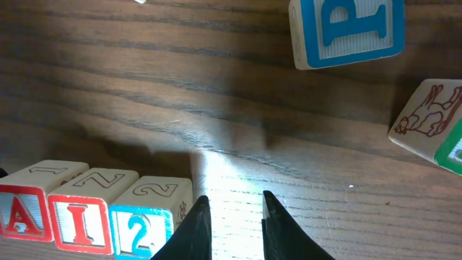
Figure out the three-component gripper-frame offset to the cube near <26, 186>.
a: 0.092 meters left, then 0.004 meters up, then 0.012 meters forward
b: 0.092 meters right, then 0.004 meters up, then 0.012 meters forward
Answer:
a: 0.092 meters left, then 0.004 meters up, then 0.012 meters forward
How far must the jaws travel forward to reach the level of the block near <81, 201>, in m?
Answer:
0.008 meters
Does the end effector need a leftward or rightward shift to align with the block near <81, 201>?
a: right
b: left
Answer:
b: left
